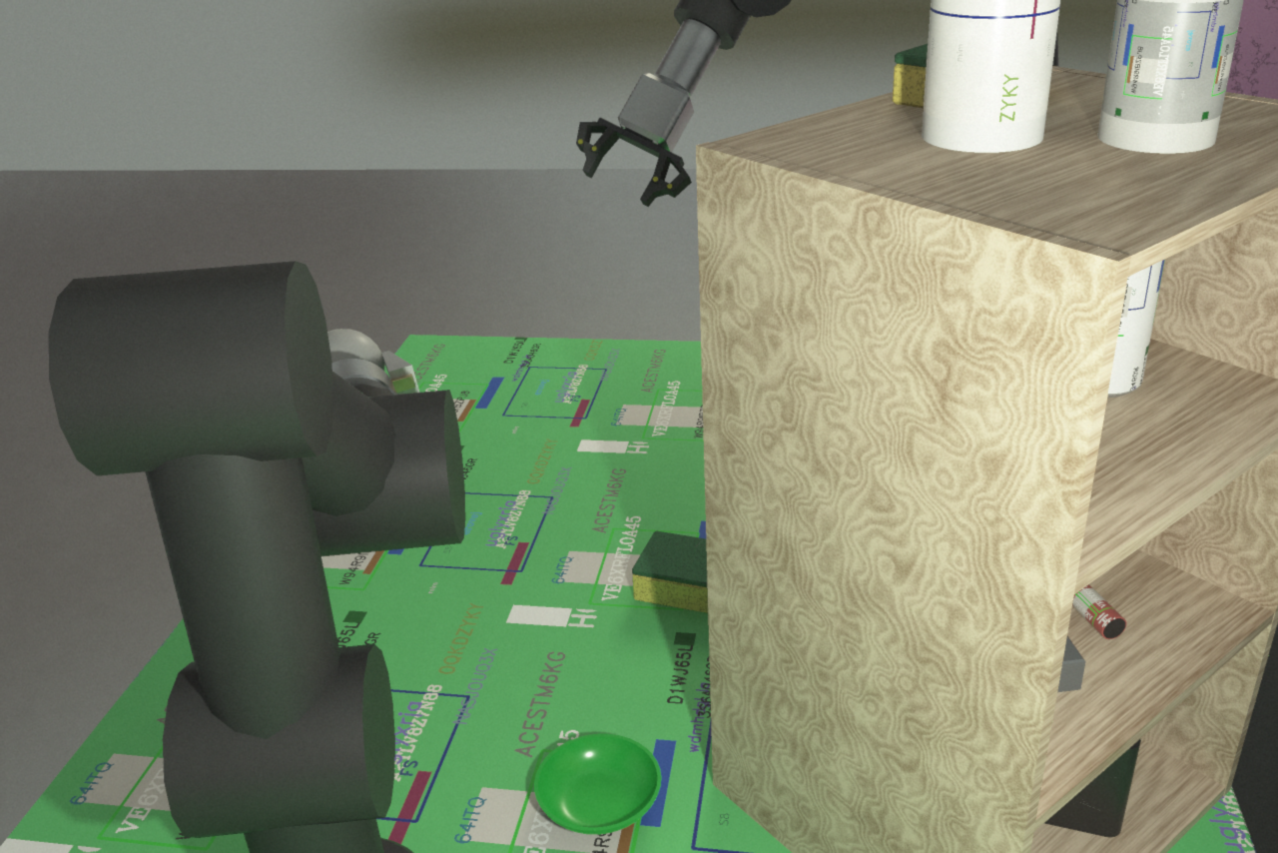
Comparing how far the spot at [1252, 351] and the bowl @ [597, 783] are from the camera, the nearer is the spot at [1252, 351].
Comparing how far the spot at [323, 353] and the spot at [37, 809] are from the camera, the nearer is the spot at [323, 353].
Comparing how far the spot at [818, 737] and the spot at [1003, 14] are from the camera, the nearer is the spot at [1003, 14].
Comparing how far the spot at [993, 75] and the spot at [1266, 645] are from the camera, the nearer is the spot at [993, 75].
As the crow flies, the bowl @ [597, 783] to the spot at [818, 737] is 218 millimetres.
The direct distance between the spot at [37, 809] and the spot at [1266, 645] works out to 928 millimetres.
The spot at [1003, 14] and the spot at [323, 353] are 396 millimetres apart.
